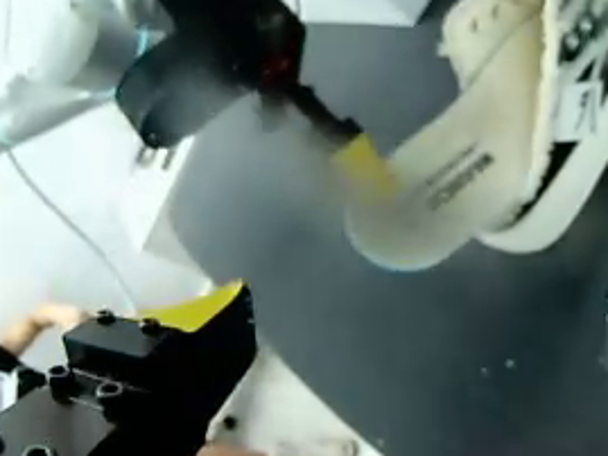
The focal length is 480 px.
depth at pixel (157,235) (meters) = 1.27
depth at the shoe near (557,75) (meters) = 0.21
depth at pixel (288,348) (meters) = 0.45
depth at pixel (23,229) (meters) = 1.49
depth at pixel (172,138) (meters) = 0.28
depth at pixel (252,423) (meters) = 1.60
